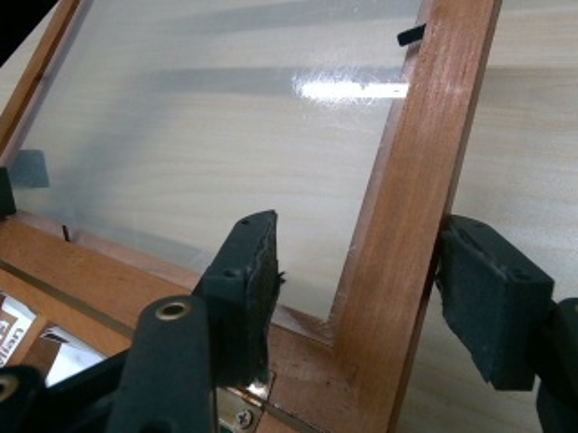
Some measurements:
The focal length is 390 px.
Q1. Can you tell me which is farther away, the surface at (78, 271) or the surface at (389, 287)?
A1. The surface at (78, 271).

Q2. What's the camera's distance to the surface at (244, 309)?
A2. 7.2 cm.

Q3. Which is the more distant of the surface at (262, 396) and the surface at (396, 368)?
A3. The surface at (262, 396).

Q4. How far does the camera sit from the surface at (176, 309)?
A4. 7.1 cm.

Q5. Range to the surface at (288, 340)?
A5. 8.8 cm.

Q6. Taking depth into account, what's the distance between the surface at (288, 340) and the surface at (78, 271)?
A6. 10.7 cm.

